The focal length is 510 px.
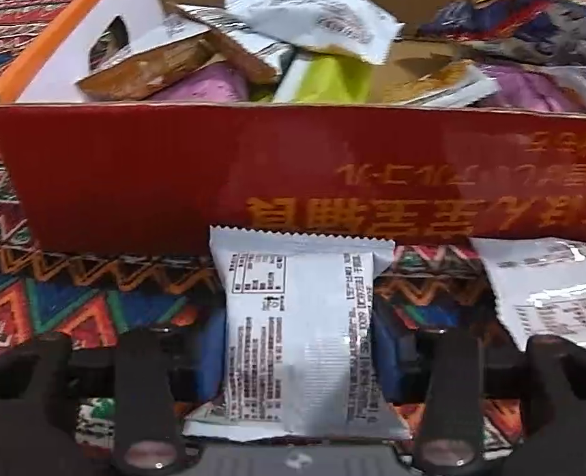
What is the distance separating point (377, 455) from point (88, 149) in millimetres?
132

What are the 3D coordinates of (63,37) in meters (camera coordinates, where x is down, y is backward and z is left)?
(-0.085, -0.194, 0.101)

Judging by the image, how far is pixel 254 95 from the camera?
0.698ft

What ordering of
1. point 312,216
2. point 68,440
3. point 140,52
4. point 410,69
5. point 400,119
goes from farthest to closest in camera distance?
1. point 410,69
2. point 140,52
3. point 312,216
4. point 400,119
5. point 68,440

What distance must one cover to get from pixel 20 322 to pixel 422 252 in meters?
0.157

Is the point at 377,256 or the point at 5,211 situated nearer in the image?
the point at 377,256

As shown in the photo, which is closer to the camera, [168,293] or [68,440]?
[68,440]

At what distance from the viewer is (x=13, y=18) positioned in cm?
39.5

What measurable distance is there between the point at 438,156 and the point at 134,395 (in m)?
0.121

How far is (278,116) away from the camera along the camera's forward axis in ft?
0.479

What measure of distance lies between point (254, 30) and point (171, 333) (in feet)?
0.564

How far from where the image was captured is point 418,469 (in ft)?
0.204

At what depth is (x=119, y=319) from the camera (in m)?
0.173

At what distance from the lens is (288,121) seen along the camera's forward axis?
0.483 feet

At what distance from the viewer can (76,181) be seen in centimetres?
16.4

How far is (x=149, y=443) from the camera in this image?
0.215 ft

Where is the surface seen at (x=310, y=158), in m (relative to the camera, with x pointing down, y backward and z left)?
(-0.025, -0.158, -0.005)

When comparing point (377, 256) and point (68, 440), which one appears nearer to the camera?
point (68, 440)

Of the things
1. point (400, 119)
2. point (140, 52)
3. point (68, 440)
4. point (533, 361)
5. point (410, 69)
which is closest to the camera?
point (68, 440)

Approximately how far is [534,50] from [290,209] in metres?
0.159

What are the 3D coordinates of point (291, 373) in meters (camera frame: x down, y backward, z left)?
(0.036, -0.133, 0.000)

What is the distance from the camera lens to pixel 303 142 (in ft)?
0.503

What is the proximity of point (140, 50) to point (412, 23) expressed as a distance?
22.4 cm
